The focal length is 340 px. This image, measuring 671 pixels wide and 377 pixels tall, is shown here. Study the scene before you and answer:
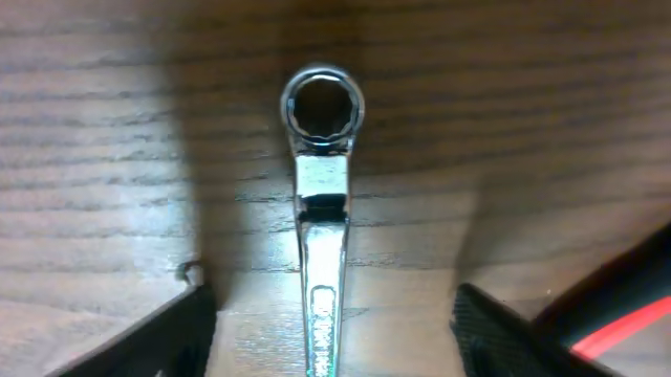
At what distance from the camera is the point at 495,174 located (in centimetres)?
8.1

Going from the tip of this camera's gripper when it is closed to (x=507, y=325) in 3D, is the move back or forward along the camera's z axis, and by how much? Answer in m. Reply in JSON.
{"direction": "back", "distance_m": 0.025}

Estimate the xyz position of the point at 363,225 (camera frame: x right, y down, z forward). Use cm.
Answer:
(0.8, 1.0, 8.7)

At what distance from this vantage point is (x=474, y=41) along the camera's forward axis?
6.5cm

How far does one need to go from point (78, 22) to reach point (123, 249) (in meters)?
0.05

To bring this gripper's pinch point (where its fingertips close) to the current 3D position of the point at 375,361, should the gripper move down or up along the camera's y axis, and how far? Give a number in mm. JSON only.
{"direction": "down", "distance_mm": 26}

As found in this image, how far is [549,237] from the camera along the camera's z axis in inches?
3.62

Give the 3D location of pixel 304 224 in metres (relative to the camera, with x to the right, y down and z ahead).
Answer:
(-0.006, 0.008, 0.070)

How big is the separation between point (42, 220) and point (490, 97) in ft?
0.35

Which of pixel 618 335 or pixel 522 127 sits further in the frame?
pixel 618 335

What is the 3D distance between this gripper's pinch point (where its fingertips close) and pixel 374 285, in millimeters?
14

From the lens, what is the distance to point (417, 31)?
64 mm

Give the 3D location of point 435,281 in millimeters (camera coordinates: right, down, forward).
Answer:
(30, 27, 98)

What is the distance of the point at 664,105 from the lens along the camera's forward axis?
74 mm

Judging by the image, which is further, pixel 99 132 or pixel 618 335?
pixel 618 335

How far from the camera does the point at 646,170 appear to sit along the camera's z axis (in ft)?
0.27

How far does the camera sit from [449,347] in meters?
0.12

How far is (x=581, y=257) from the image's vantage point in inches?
3.80

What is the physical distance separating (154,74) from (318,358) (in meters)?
0.09

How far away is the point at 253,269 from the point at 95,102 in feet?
0.17

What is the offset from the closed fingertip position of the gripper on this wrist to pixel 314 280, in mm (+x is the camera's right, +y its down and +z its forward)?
(-4, -14, -18)

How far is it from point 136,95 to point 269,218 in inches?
1.53

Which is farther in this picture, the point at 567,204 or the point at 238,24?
the point at 567,204

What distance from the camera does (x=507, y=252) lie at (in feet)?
0.31

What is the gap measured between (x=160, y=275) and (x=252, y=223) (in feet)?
0.10
